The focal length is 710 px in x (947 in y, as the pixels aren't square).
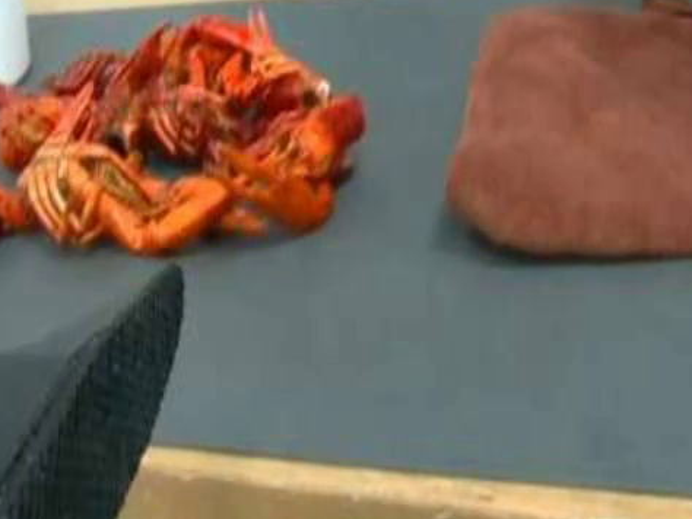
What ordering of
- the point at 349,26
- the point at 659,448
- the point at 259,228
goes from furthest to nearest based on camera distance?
the point at 349,26
the point at 259,228
the point at 659,448

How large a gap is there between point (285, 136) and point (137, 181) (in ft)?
0.23

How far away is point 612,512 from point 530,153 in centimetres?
12.4

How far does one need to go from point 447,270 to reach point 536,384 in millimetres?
60

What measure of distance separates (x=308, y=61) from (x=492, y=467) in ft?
0.99

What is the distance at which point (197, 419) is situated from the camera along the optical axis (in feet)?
0.76

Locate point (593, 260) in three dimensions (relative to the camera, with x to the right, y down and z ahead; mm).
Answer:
(91, 0, 254)

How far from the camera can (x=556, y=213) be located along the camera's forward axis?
252 mm

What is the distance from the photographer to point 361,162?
0.34 metres

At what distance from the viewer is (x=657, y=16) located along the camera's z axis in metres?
0.37

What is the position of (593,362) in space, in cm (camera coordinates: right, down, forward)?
(7.8, 2.4, 21.8)

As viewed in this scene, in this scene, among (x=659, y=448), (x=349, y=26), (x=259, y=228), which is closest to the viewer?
(x=659, y=448)

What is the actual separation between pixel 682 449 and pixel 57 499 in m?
0.16

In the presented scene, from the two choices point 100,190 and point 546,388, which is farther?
point 100,190

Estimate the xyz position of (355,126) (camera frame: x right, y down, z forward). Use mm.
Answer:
(5, -45, 322)

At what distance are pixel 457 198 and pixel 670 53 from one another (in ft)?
0.50

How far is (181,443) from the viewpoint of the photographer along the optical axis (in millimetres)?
226

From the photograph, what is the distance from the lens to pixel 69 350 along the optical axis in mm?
97

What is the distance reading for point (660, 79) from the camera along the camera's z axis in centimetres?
32.6

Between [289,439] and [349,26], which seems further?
[349,26]

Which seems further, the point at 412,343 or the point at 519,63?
the point at 519,63

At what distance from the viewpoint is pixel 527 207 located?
25.5 cm

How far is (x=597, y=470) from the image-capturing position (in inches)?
7.40
